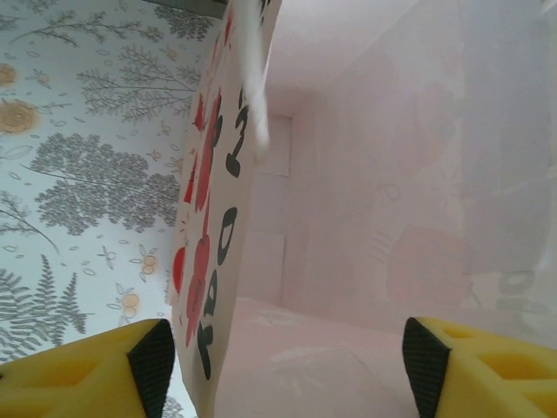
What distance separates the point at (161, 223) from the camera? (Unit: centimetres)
31.4 cm

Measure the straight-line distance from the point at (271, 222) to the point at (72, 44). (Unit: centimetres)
25.2 cm

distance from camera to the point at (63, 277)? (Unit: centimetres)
27.7 cm

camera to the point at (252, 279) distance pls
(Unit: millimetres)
334 mm

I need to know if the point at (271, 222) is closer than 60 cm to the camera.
yep

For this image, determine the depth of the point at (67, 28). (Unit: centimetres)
31.4 cm

